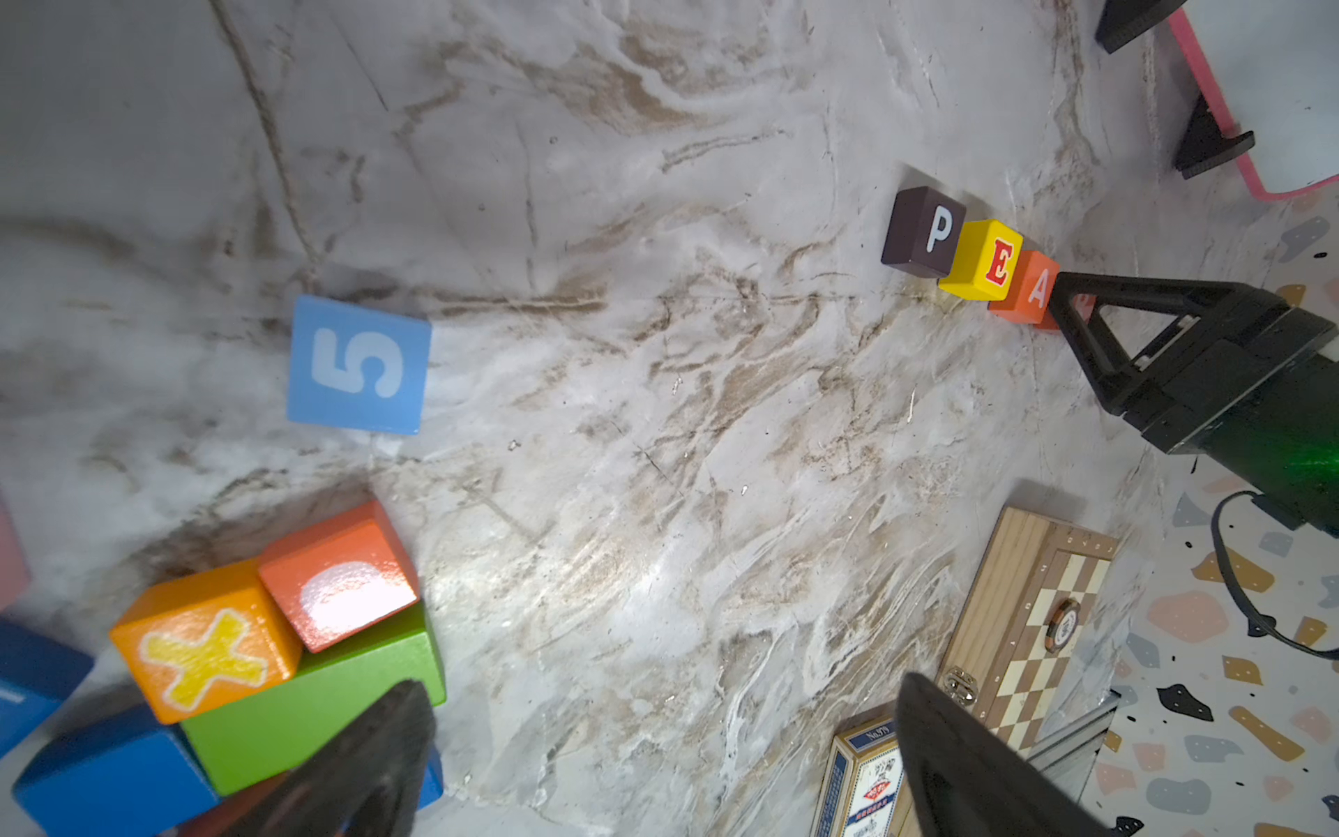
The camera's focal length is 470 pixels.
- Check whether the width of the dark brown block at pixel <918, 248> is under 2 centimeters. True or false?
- False.
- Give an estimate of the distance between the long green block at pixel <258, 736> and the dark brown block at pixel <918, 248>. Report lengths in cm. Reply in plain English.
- It's about 28.0 centimeters.
